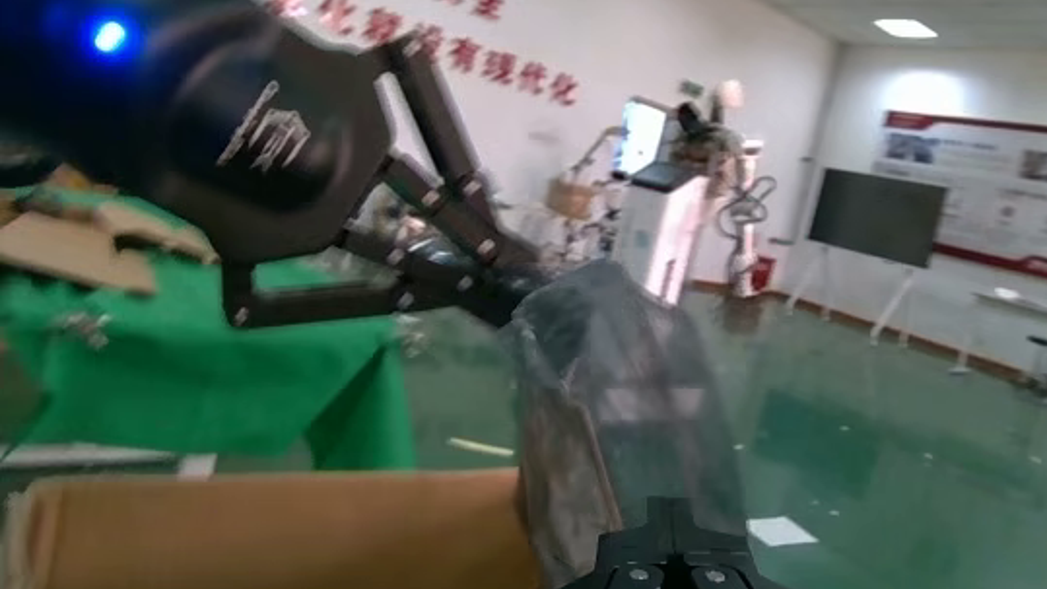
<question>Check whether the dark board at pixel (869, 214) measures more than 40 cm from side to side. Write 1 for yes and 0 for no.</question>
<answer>1</answer>
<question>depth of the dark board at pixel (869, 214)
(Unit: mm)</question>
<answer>Approximately 7321 mm</answer>
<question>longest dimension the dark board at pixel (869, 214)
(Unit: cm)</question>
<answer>Approximately 117.9 cm</answer>
